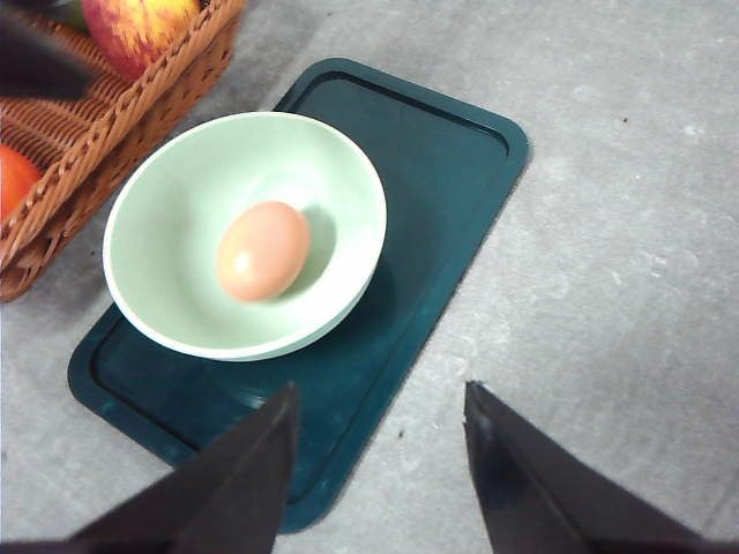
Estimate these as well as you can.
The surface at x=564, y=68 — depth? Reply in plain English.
From where the picture was taken, the surface at x=564, y=68 is about 351 mm away.

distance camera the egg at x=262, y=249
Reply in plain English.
Measured from the camera, the egg at x=262, y=249 is 259 mm away.

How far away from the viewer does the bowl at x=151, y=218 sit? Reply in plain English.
The distance from the camera to the bowl at x=151, y=218 is 267 mm.

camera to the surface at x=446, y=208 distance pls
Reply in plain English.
The surface at x=446, y=208 appears at a camera distance of 308 mm.

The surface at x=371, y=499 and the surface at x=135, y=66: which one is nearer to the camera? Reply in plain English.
Comparing the surface at x=371, y=499 with the surface at x=135, y=66, the nearer to the camera is the surface at x=371, y=499.

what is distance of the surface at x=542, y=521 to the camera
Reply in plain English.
Along the camera's viewing axis, the surface at x=542, y=521 is 78 mm out.

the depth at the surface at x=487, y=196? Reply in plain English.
The distance between the lens and the surface at x=487, y=196 is 306 mm.

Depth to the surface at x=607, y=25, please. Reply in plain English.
The camera is separated from the surface at x=607, y=25 by 365 mm.

